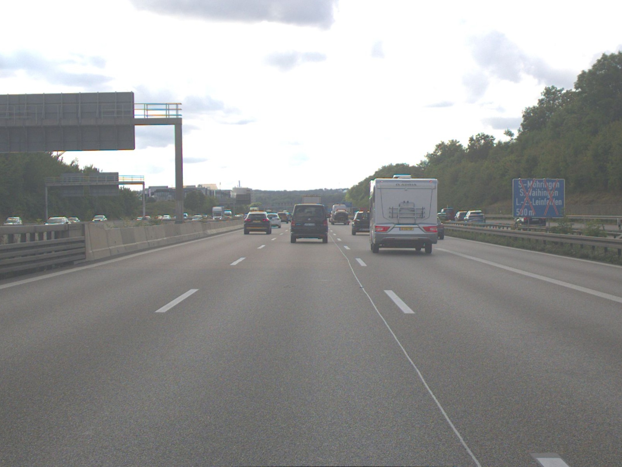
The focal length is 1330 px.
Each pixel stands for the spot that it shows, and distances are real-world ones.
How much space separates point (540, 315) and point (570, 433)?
34.8 feet

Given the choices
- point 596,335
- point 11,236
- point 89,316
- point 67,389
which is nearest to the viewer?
point 67,389

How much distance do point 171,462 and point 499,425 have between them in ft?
8.44

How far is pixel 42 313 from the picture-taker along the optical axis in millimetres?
19601

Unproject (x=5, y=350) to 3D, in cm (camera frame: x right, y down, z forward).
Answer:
(-334, 126, 1462)

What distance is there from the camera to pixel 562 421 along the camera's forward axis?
31.9 ft

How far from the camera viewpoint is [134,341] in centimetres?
1567

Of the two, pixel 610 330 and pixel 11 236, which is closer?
pixel 610 330

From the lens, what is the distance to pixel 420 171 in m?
48.6

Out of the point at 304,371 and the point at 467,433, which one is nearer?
the point at 467,433

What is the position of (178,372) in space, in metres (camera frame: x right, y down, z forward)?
(-1.24, 1.29, 12.50)

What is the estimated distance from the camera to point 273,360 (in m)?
13.7

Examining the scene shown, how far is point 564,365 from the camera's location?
13.3 meters

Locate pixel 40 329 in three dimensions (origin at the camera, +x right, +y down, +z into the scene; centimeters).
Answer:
(-348, 122, 1718)

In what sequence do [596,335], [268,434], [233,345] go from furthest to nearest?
[596,335] > [233,345] > [268,434]

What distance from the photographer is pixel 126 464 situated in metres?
8.07

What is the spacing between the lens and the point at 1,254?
29.0 meters

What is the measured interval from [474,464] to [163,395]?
3672mm

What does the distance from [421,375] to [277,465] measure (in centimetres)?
458

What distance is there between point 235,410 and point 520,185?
60290mm

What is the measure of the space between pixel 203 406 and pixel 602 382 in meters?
3.86

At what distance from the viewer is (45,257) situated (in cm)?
3340

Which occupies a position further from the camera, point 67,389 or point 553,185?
point 553,185
